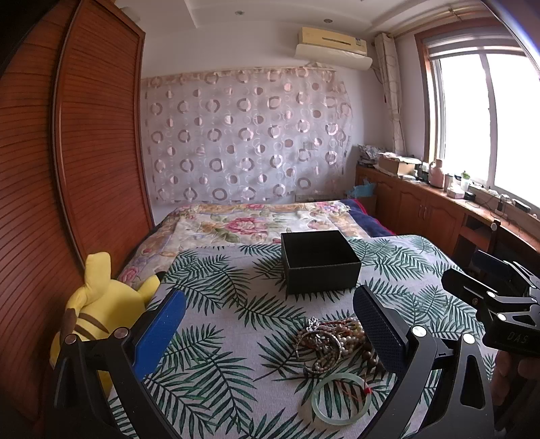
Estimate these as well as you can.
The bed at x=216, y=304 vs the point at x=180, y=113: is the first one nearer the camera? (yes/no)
Yes.

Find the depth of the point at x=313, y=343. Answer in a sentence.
The point at x=313, y=343 sits 24.0 centimeters from the camera.

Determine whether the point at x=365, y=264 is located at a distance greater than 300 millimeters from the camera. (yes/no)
Yes.

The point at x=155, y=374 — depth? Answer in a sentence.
The distance between the lens and the point at x=155, y=374 is 19.3 centimeters.

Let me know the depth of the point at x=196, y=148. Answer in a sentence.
Along the camera's viewing axis, the point at x=196, y=148 is 195.2 centimeters out.

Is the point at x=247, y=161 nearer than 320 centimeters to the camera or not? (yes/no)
Yes.

